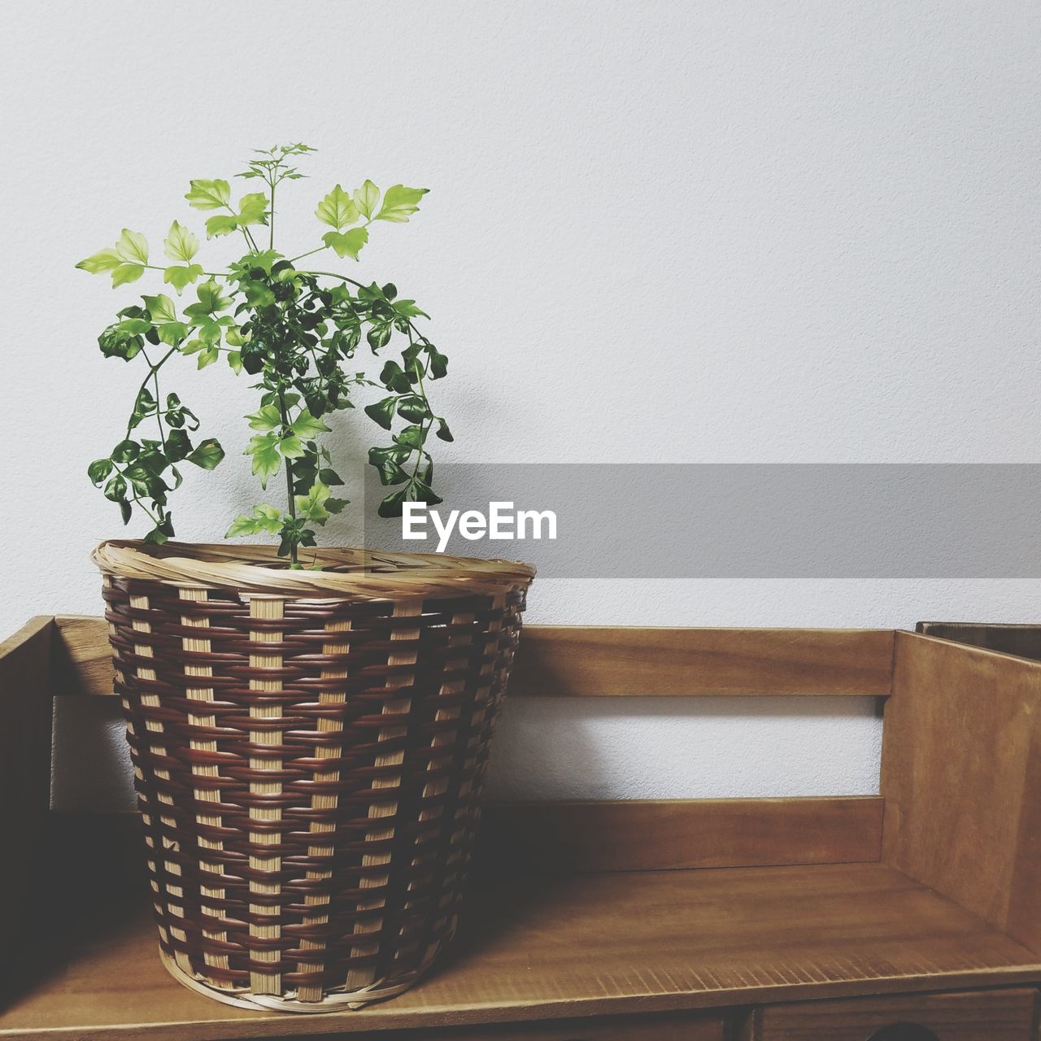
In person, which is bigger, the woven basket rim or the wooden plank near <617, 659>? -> the wooden plank
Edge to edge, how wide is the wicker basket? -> 20.3 cm
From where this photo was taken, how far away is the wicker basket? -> 60.6 cm
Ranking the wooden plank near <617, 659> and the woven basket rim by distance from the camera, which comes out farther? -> the wooden plank
